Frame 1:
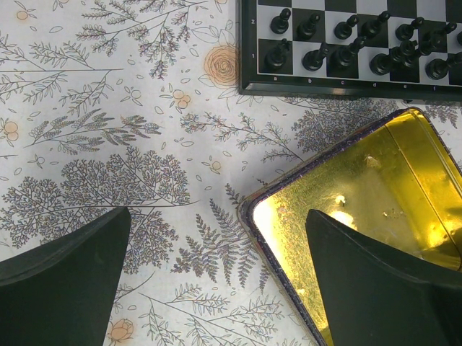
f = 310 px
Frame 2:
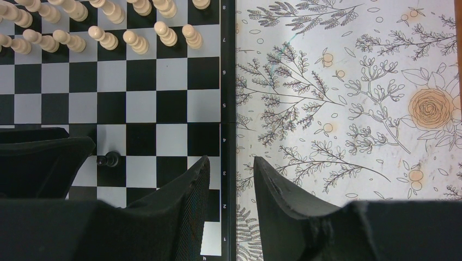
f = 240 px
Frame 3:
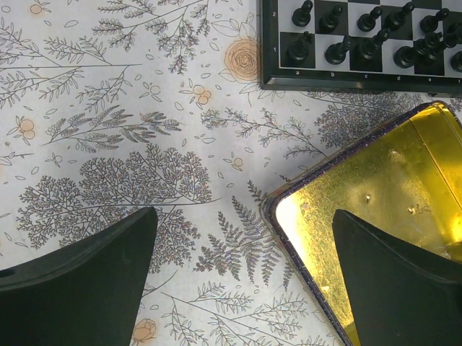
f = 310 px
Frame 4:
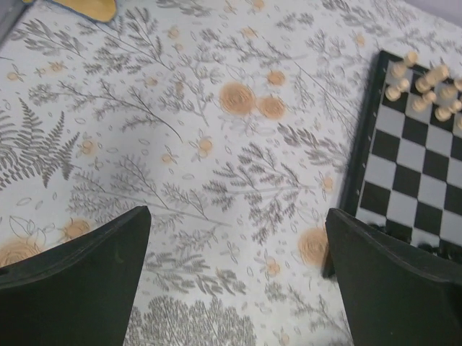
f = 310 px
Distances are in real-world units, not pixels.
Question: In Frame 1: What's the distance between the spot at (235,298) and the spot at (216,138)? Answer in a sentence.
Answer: The distance separating the spot at (235,298) and the spot at (216,138) is roughly 14.3 cm.

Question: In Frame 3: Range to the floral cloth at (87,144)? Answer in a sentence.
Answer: Measured from the camera, the floral cloth at (87,144) is 26.4 cm away.

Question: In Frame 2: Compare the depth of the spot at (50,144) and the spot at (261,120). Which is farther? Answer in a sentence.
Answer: Comparing the spot at (50,144) with the spot at (261,120), the object at greater depth is the spot at (261,120).

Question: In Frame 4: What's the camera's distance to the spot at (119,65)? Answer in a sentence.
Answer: From the look of it, the spot at (119,65) is 34.1 cm from the camera.

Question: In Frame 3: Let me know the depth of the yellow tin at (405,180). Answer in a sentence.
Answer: Looking through the camera, the yellow tin at (405,180) is about 28.0 cm away.

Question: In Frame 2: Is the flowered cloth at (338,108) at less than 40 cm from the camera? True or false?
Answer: True.

